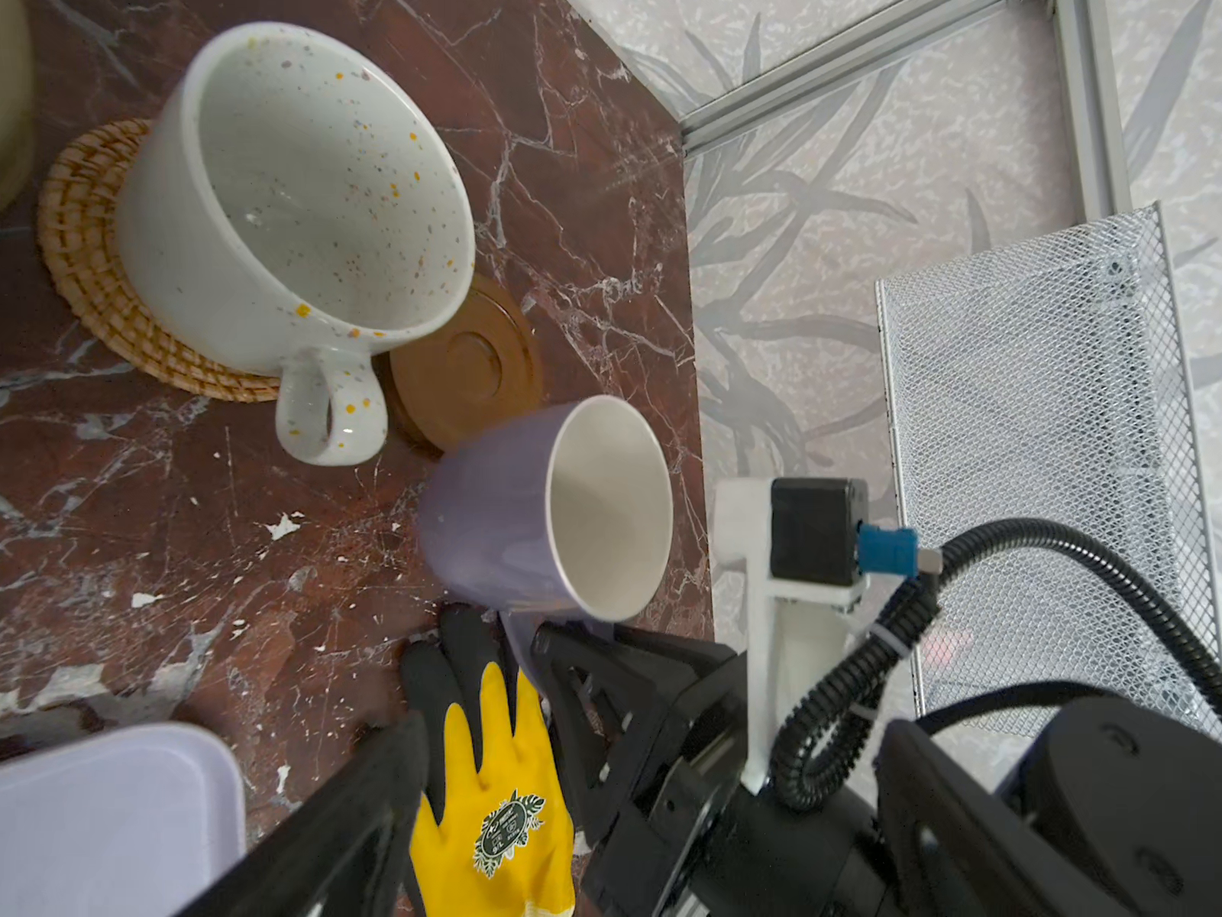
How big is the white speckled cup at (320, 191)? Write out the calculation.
Actual span ~ 11.3 cm
Opposite edges: (220, 365), (387, 76)
Span in pixels = sqrt((387 - 220)**2 + (365 - 76)**2) = 334 px
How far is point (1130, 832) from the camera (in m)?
0.10
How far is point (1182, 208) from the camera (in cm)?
42.0
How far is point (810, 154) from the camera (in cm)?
58.4
